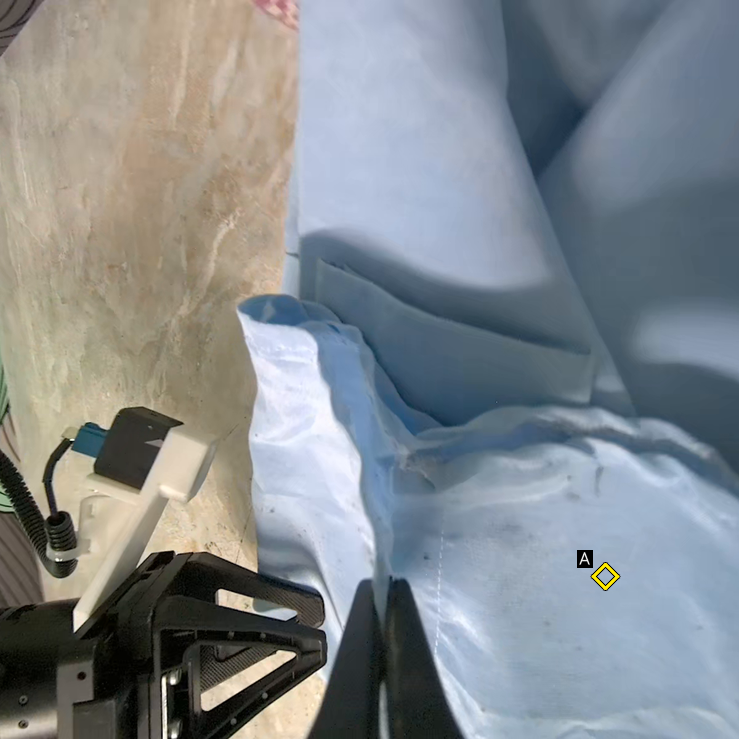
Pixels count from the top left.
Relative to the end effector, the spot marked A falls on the right.
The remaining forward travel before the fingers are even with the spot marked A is two centimetres.
